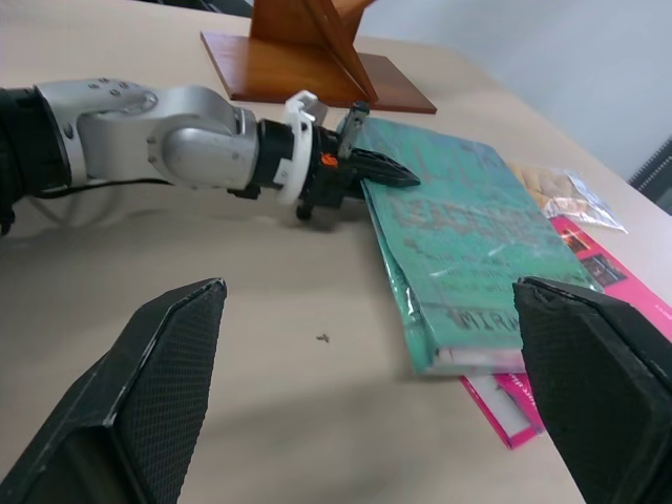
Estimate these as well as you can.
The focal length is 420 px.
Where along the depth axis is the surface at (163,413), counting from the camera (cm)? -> Depth: 6.7 cm.
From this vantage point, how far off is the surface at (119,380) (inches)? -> I'd say 2.4 in.
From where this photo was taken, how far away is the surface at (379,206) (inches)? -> The surface at (379,206) sits about 12.1 in away.
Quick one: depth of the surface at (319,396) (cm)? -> 23.1 cm from the camera.
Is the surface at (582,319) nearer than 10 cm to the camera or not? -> Yes
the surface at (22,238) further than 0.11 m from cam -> Yes
